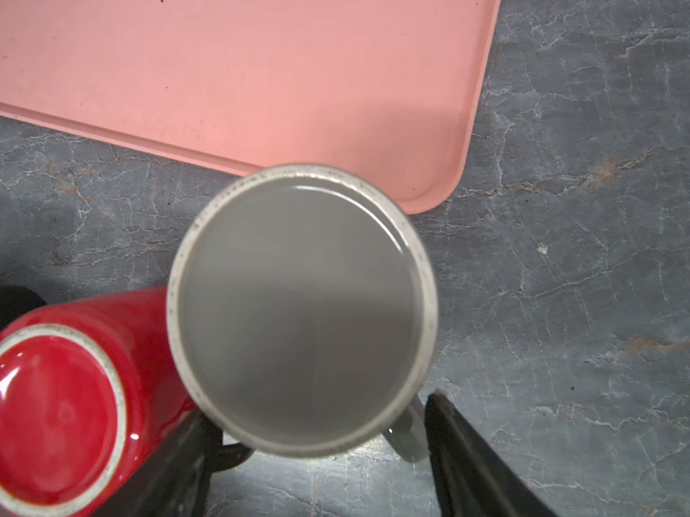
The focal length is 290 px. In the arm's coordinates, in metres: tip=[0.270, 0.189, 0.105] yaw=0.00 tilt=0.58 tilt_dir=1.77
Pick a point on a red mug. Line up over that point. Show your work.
Red mug: pixel (78, 399)
Spot straight below the gripper: (336, 347)
Offset right in the image ≈ -0.095 m
Offset up in the image ≈ -0.003 m
Image right, in the arm's axes = (cos(yaw), sin(yaw)) = (cos(0.00), sin(0.00)) = (1.000, 0.000)
Image up, in the arm's axes = (-sin(yaw), cos(yaw)) = (0.000, 1.000)
Move = offset right × image right + offset up × image up = -0.095 × (1.000, 0.000) + (-0.003) × (0.000, 1.000) = (-0.095, -0.003) m
Goal = tip + move = (0.270, 0.189) + (-0.095, -0.003) = (0.175, 0.186) m
Distance to move = √((-0.095)² + (-0.003)²) = 0.095 m
Lined up already (within 0.02 m)? 0.095 ≥ 0.02, so no
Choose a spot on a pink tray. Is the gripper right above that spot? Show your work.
Pink tray: pixel (236, 87)
Spot straight below the gripper: (336, 347)
Offset right in the image ≈ -0.068 m
Offset up in the image ≈ 0.165 m
Image right, in the arm's axes = (cos(yaw), sin(yaw)) = (cos(0.00), sin(0.00)) = (1.000, 0.000)
Image up, in the arm's axes = (-sin(yaw), cos(yaw)) = (0.000, 1.000)
Move = offset right × image right + offset up × image up = -0.068 × (1.000, 0.000) + 0.165 × (0.000, 1.000) = (-0.068, 0.165) m
Goal = tip + move = (0.270, 0.189) + (-0.068, 0.165) = (0.202, 0.354) m
Distance to move = √((-0.068)² + 0.165²) = 0.178 m
Lined up (within 0.02 m)? 0.178 ≥ 0.02, so no
